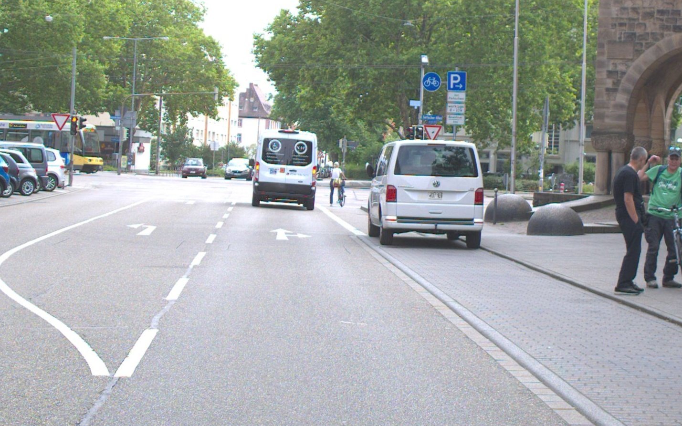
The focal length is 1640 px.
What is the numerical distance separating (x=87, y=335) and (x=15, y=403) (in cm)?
362

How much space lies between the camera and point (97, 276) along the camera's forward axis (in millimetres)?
19746

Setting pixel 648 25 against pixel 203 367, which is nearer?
pixel 203 367

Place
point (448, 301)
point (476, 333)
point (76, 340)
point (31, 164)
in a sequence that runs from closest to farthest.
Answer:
point (76, 340) → point (476, 333) → point (448, 301) → point (31, 164)

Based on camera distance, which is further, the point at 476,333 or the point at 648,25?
the point at 648,25

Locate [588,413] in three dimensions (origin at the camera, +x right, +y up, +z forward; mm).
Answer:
(1514, -1219, 10058)

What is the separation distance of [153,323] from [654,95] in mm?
37668

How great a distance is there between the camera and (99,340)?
13.1m

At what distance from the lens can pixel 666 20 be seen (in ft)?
158

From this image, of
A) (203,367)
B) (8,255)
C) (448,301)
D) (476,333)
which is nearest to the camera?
(203,367)

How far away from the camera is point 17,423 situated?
902 cm

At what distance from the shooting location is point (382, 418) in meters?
9.61

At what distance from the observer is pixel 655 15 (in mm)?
48411

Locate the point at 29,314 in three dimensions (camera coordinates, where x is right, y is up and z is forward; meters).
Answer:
(-2.86, -0.92, 14.99)

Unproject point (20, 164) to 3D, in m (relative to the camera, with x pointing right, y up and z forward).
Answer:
(-9.64, 1.45, 49.05)

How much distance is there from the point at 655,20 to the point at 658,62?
1245 mm

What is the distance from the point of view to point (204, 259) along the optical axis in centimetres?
2358

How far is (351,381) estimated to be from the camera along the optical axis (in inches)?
444

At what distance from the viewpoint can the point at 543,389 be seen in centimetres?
1110

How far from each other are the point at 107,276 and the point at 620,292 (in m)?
6.17

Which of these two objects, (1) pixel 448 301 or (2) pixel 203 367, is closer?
(2) pixel 203 367

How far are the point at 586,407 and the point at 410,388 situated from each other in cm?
125

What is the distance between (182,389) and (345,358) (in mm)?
2201
